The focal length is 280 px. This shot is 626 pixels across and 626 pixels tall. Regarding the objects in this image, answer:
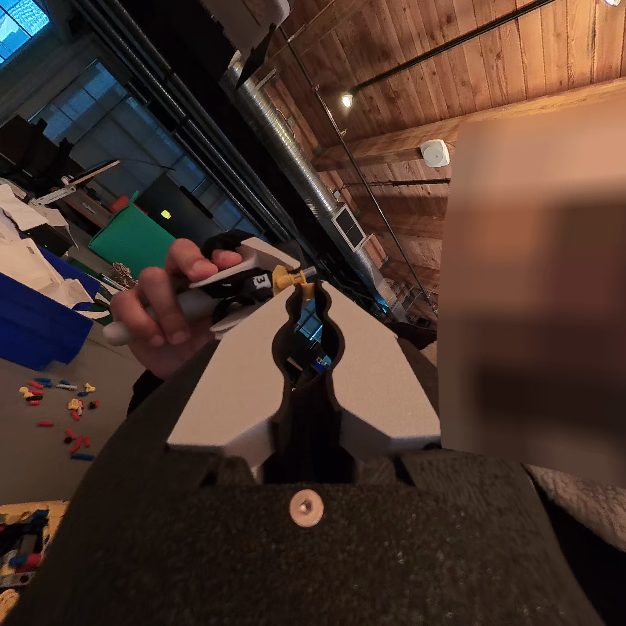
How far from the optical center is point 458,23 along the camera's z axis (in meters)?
2.03

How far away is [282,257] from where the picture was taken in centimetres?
17.1

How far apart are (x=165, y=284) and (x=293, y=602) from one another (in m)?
0.21

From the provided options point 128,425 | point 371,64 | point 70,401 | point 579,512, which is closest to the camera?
point 128,425

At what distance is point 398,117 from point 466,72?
85.1 centimetres

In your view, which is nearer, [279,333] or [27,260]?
[279,333]

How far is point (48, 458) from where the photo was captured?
0.994 ft

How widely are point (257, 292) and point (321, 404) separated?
0.28 m

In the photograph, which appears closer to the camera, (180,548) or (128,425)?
(180,548)

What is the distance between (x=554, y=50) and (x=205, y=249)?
2.84 m

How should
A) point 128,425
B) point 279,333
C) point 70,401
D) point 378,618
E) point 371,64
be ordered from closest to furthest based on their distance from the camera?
1. point 378,618
2. point 128,425
3. point 279,333
4. point 70,401
5. point 371,64

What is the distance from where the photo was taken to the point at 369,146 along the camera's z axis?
3.37 metres

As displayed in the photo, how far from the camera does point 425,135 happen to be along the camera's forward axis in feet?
8.93

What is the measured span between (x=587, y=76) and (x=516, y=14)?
0.61 meters

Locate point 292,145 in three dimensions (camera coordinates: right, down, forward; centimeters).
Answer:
(-26.3, -209.3, 350.7)

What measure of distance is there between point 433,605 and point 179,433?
56mm

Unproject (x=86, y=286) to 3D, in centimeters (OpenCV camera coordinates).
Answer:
(-44.1, -5.3, 55.1)

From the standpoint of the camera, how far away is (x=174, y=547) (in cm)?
4.5

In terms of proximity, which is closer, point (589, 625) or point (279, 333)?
point (589, 625)

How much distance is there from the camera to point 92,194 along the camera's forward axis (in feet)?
10.99

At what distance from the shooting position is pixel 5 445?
0.28 m

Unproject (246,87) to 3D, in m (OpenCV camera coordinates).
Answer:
(-0.715, -2.428, 3.009)

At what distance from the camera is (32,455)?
0.29 meters
